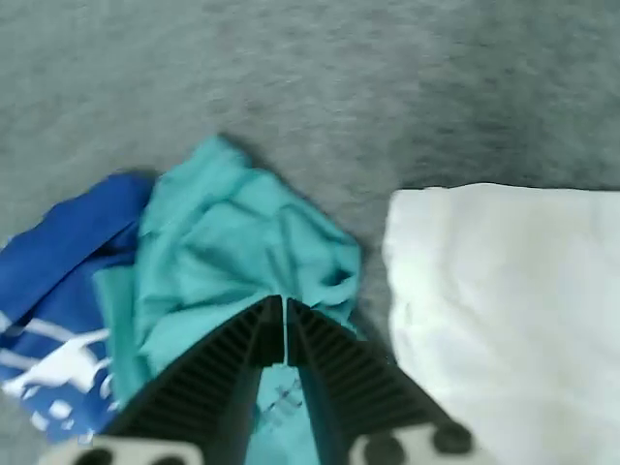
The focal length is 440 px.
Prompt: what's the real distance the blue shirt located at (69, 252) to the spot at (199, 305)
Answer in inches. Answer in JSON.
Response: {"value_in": 3.2}

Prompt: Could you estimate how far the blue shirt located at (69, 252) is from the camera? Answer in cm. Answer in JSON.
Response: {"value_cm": 25.0}

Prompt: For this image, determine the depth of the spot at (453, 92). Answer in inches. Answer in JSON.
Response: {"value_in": 10.8}

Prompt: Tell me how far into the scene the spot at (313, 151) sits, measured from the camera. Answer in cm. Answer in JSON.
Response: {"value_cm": 28.3}

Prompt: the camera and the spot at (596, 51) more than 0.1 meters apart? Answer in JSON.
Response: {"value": true}

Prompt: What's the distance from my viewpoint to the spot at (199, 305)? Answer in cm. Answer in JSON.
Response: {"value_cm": 24.0}

